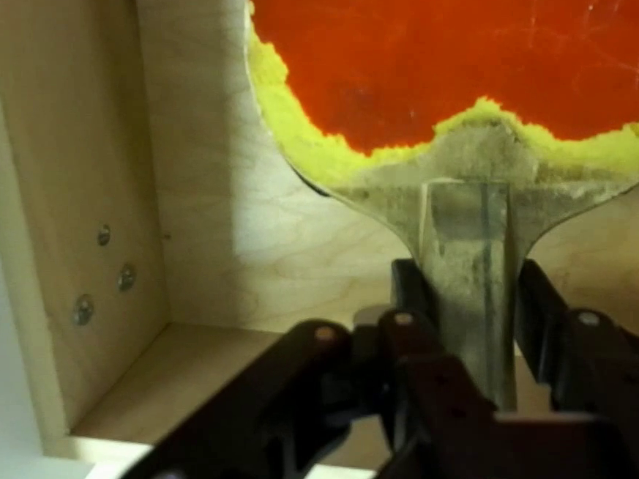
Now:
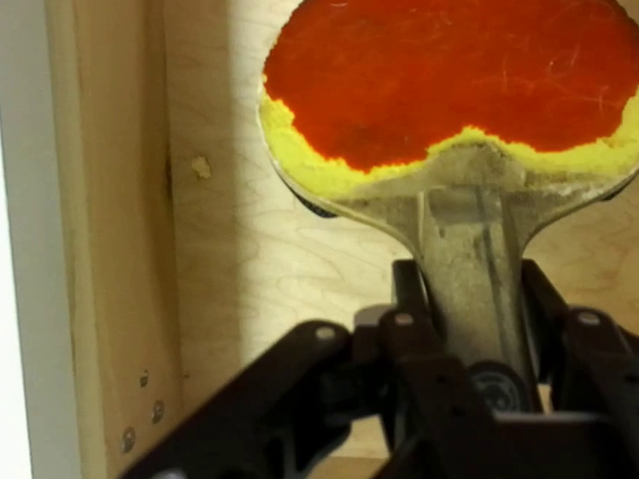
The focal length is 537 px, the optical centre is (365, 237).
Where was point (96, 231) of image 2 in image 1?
[0, 15]
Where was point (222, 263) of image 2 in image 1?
[207, 94]
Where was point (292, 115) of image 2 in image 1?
moved
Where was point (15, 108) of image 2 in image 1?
out of view
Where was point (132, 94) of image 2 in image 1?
out of view
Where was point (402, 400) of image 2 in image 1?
on the gripper
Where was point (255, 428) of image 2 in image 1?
on the gripper
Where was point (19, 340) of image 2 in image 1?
out of view
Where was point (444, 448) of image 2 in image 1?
on the gripper
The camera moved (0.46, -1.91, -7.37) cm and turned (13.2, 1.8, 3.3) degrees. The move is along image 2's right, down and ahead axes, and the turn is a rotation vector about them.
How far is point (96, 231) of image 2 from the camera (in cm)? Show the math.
Match in image 1: (0, 15)
Lens distortion: small
With the camera's turn undone = (0, 15) rotated by (-13.2, -1.8, -3.3) degrees = (-10, 167)
Disparity in x = -10 − 96 = -106 px
Pixels from centre = -10 − 365 = -375 px
Depth = (focal length × move right − pixels from centre × move ahead) / disparity = (537 × 0.46 − (-375) × (-7.37)) / (-106) = (247.02 − 2763.75) / (-106) = -2516.73 / (-106) = 23.7 cm
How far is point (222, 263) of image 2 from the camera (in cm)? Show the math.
Match in image 1: (207, 94)
Lens distortion: small
With the camera's turn undone = (207, 94) rotated by (-13.2, -1.8, -3.3) degrees = (189, 230)
Disparity in x = 189 − 222 = -33 px
Pixels from centre = 189 − 365 = -176 px
Depth = (focal length × move right − pixels from centre × move ahead) / disparity = (537 × 0.46 − (-176) × (-7.37)) / (-33) = (247.02 − 1297.12) / (-33) = -1050.1 / (-33) = 31.8 cm
